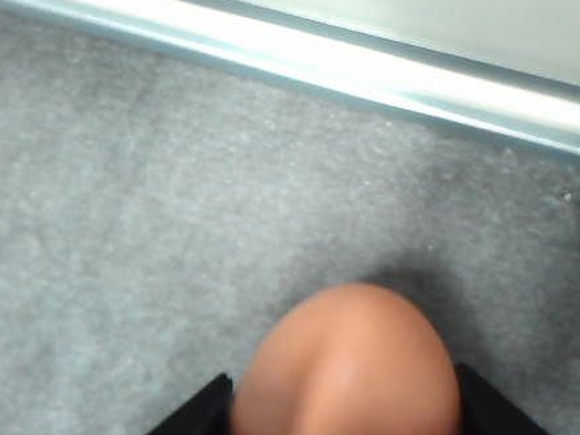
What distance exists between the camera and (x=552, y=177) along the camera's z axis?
0.136 m

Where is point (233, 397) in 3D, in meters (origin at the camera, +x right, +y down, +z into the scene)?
(-0.010, 0.032, 0.106)

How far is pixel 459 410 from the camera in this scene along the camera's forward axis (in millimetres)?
98

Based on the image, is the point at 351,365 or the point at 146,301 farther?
the point at 146,301

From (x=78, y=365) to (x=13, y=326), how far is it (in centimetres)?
1.9

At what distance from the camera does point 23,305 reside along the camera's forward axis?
0.148 meters

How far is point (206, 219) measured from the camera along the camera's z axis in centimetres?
14.7

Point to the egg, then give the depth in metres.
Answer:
(343, 421), 0.087 metres

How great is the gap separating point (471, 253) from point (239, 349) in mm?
58

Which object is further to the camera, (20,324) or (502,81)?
(20,324)

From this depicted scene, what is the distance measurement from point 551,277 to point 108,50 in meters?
0.126

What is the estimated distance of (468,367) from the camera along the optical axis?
120mm

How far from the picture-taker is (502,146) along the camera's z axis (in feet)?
0.451

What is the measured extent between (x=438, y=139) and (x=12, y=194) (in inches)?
4.23

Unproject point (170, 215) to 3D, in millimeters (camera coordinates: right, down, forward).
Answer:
(-29, 0, 149)

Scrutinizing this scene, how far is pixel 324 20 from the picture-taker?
0.113m

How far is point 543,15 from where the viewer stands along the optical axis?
0.088m

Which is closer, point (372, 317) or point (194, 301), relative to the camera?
point (372, 317)
